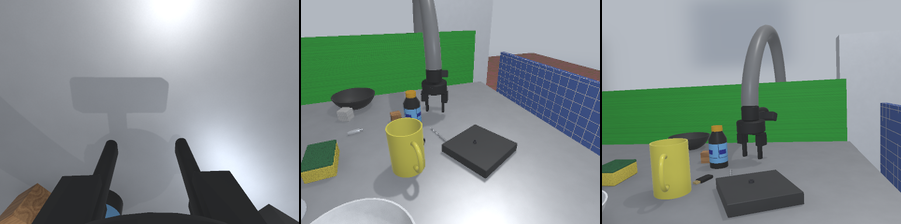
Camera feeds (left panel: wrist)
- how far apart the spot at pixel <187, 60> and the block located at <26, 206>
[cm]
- approximately 18.1 centimetres
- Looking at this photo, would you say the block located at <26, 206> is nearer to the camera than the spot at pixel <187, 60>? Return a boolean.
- false
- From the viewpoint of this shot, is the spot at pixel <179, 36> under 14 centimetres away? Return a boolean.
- true
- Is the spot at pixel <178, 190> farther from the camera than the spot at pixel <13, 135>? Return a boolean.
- true
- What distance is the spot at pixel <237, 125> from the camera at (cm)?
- approximately 12.2 centimetres
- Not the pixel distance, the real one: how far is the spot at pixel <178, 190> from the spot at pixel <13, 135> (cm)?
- approximately 16.2 centimetres
